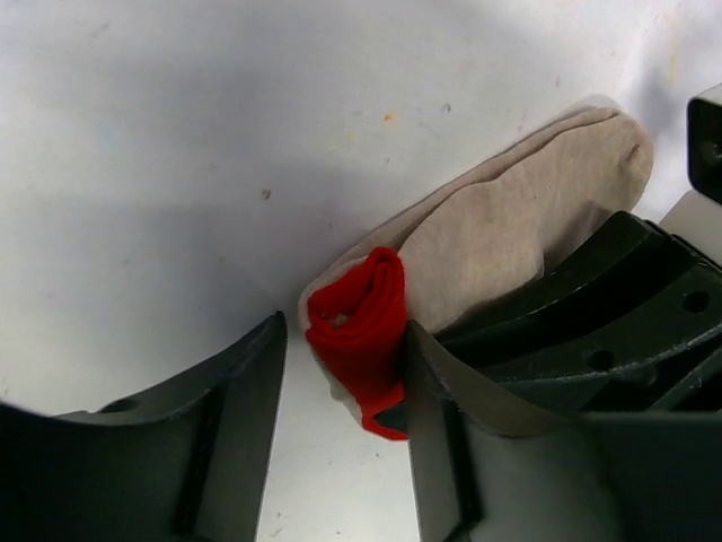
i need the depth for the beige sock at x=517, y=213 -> 0.176 m.
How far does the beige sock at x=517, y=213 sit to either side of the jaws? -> Right by 0.068 m.
